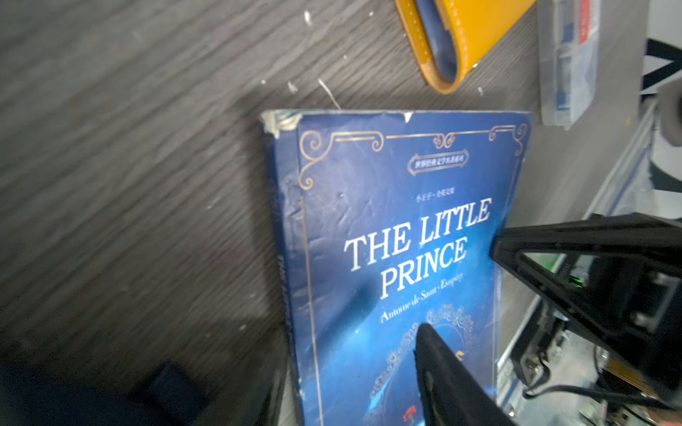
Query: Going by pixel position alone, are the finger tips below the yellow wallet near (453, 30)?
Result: Yes.
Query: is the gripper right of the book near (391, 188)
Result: no
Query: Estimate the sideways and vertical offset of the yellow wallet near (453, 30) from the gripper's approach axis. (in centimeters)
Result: It's 3.8 cm right and 10.1 cm up in the gripper's frame.
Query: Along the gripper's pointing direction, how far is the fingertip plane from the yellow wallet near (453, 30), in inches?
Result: Roughly 1.5 in.
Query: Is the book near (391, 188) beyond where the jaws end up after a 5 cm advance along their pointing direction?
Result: no
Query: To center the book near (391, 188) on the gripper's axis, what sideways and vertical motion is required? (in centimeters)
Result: The alignment correction needed for the book near (391, 188) in the end effector's frame is 1.8 cm right and 5.2 cm up.
